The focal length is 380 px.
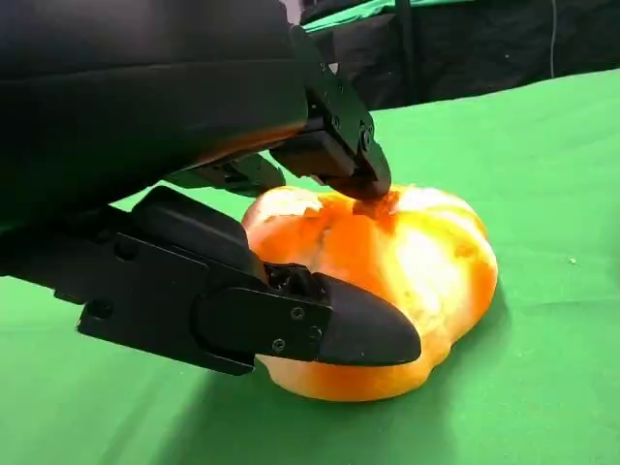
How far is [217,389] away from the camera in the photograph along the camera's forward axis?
178 millimetres

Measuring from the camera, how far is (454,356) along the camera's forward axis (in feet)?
0.51

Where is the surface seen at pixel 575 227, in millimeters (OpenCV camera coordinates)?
(140, -4, 203)

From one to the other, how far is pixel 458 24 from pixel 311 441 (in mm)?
950

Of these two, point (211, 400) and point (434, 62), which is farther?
point (434, 62)

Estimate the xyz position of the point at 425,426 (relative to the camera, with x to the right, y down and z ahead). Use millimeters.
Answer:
(39, 69, 135)

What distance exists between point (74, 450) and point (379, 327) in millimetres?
162

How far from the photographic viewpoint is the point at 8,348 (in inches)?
9.80

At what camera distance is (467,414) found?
135mm

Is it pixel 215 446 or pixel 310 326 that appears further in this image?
pixel 215 446

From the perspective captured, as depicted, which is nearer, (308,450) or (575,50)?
(308,450)

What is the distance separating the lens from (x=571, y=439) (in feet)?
0.39

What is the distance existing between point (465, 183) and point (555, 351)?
153mm

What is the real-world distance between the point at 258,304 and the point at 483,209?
0.635 feet

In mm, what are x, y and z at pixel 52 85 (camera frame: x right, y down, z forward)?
(-38, -22, 54)

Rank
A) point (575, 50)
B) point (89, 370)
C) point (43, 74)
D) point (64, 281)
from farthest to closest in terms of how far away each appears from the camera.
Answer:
point (575, 50)
point (89, 370)
point (64, 281)
point (43, 74)

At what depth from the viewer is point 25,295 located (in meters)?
0.30

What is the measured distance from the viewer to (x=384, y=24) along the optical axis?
92.6 centimetres

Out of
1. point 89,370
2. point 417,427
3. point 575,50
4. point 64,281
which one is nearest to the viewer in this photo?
point 64,281

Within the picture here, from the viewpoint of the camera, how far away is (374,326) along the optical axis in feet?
0.35

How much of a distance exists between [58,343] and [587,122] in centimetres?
41.2

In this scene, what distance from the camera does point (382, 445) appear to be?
133mm

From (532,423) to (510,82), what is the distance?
903mm
